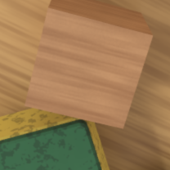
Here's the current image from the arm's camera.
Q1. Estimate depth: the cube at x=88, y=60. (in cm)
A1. About 19.2 centimeters

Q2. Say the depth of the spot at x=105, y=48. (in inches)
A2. About 7.5 inches

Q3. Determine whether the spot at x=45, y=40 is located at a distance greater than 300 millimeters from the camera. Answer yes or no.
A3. No

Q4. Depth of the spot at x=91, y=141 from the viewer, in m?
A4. About 0.217 meters

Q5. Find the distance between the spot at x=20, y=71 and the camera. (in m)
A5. About 0.243 meters

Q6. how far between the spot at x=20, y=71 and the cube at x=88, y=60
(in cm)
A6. About 6.2 centimeters

